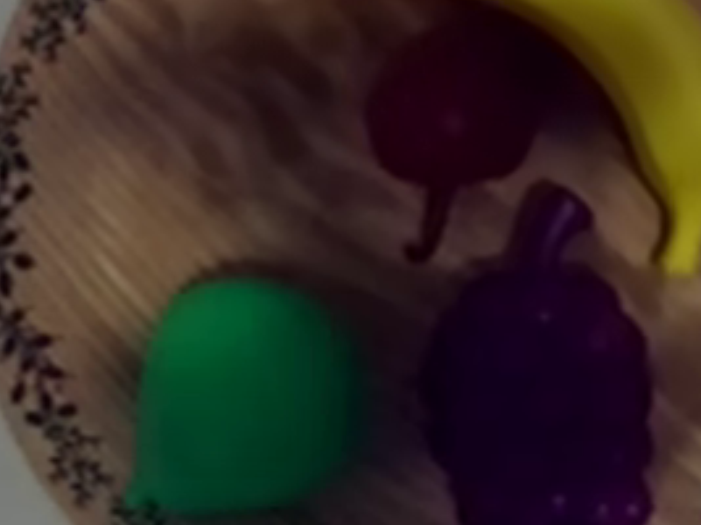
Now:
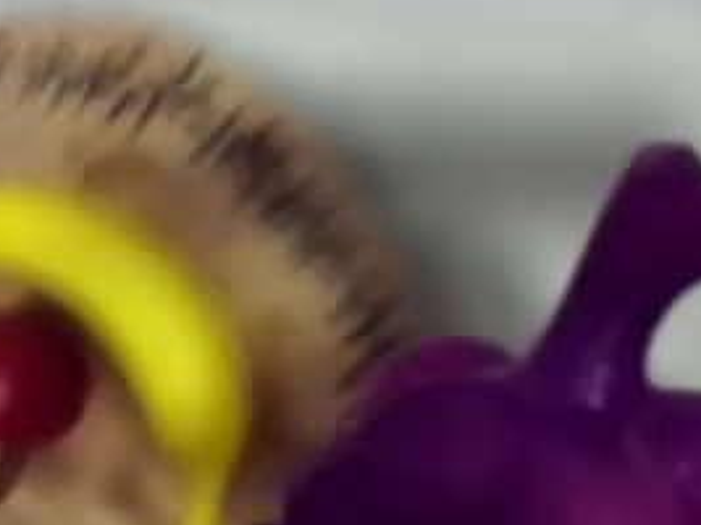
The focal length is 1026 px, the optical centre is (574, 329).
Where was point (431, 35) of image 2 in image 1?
out of view
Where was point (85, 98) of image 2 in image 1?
out of view
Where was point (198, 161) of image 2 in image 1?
out of view
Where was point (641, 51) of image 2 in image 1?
out of view
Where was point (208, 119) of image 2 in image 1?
out of view
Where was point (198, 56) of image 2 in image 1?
out of view
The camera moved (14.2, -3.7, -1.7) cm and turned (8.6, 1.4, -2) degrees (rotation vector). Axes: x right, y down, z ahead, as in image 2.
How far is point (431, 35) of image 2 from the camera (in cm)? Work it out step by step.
In image 1: out of view, so can't triangulate
Estimated depth ≈ 33.5 cm
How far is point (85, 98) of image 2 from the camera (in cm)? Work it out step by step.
In image 1: out of view, so can't triangulate
Estimated depth ≈ 30.3 cm
